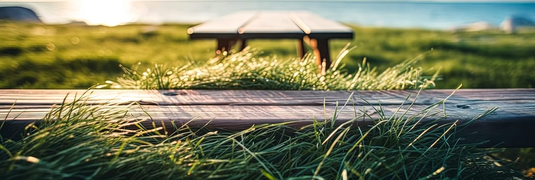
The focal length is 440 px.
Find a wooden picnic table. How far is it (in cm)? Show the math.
Pixel: (274, 30)
Endpoints: (188, 28), (352, 35)
Apparent span = √((352 - 188)² + (35 - 28)²) = 164 px
True span ≈ 75.0 cm
Depth = focal length · true span / apparent span = 440 · 75.0 / 164 = 201.2 cm
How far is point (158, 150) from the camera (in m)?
1.028
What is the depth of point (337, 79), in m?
1.503
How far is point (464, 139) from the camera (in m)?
1.144
